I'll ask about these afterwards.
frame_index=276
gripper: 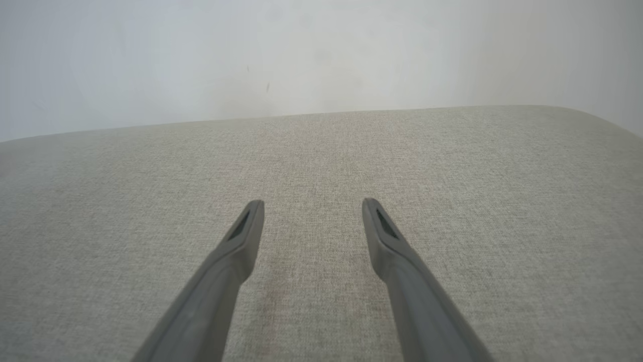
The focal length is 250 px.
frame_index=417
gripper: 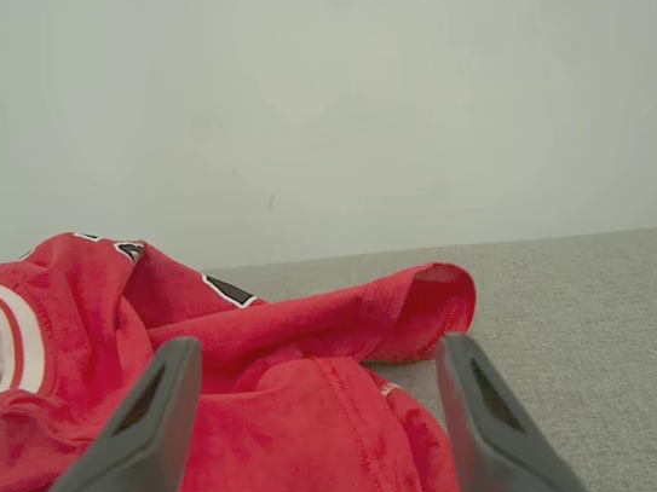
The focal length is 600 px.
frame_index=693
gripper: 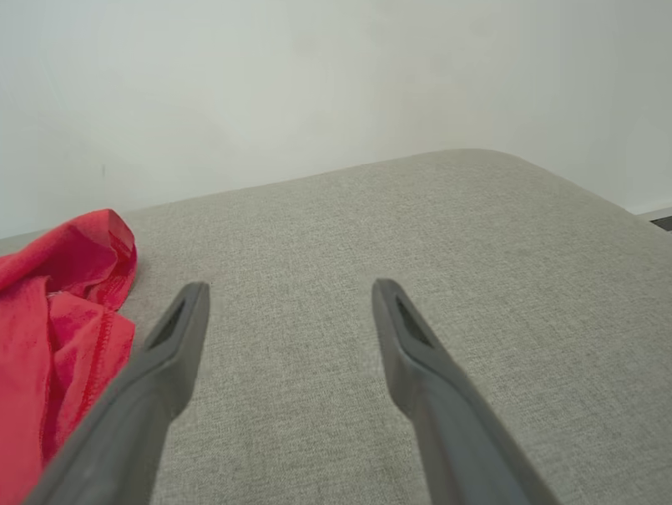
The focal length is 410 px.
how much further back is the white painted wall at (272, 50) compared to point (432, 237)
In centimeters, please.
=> 24.4 centimeters
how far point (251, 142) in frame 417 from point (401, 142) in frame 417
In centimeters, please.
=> 15.6 centimeters
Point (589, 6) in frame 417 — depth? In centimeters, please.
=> 57.1 centimeters
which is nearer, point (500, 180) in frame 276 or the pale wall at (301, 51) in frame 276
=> point (500, 180) in frame 276
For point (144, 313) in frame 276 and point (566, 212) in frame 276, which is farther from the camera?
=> point (566, 212) in frame 276
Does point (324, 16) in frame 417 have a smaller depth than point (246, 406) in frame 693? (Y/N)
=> N
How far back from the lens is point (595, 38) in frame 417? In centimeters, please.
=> 57.8 centimeters
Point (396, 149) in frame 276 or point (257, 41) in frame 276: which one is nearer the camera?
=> point (396, 149) in frame 276
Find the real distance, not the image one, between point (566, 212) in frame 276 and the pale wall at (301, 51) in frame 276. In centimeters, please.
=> 46.2 centimeters
